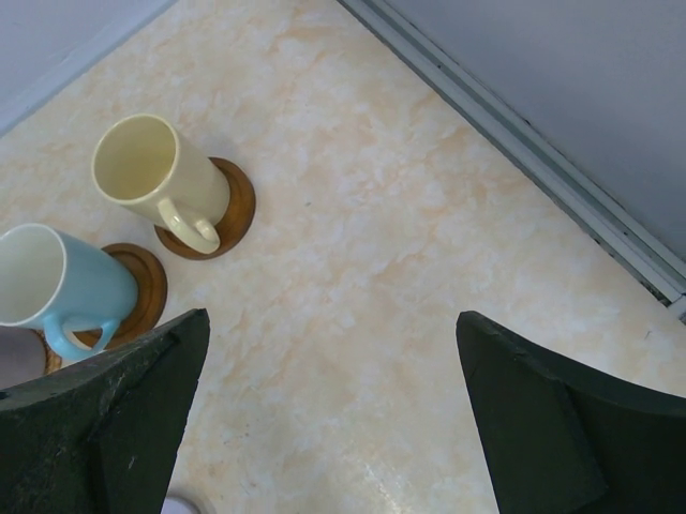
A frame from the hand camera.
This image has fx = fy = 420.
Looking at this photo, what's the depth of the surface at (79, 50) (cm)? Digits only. 52.9
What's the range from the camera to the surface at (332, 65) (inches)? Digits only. 17.7
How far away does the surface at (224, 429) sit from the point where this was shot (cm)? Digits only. 36.9
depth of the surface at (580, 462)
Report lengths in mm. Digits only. 75
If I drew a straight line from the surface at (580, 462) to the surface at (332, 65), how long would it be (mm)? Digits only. 452
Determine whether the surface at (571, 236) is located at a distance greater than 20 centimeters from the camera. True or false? true
